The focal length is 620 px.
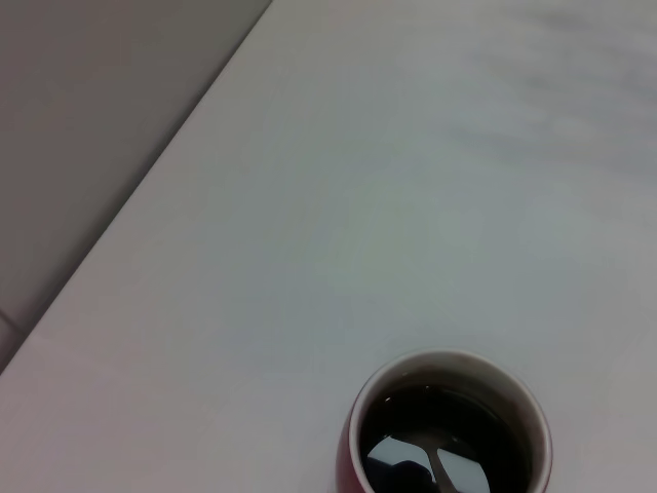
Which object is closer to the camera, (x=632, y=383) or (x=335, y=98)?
(x=632, y=383)

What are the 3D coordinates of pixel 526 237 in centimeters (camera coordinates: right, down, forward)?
(13.1, -0.7, 40.1)

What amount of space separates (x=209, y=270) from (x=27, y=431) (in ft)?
0.44

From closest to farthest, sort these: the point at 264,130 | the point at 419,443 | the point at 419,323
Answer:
the point at 419,443, the point at 419,323, the point at 264,130

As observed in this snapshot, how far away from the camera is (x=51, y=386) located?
0.36m

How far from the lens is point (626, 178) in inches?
16.71

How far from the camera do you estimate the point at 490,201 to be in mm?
419

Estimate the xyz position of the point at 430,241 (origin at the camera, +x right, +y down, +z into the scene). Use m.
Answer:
(0.070, -0.005, 0.403)

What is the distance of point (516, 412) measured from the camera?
0.867 feet

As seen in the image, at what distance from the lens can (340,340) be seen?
368 mm

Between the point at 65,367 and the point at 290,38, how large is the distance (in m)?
0.31

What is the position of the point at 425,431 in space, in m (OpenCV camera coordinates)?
(0.053, 0.093, 0.321)

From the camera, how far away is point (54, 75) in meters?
0.35

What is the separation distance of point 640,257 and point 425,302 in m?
0.14

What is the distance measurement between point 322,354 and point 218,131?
0.20m

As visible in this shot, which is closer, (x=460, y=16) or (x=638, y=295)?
(x=638, y=295)

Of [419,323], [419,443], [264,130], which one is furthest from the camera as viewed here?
[264,130]

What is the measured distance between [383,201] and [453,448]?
0.17 metres

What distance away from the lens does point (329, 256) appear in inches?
15.77

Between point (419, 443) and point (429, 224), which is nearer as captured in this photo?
point (419, 443)

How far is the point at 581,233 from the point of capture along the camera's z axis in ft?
1.32

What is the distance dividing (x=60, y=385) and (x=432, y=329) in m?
0.22

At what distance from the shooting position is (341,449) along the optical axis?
333 mm
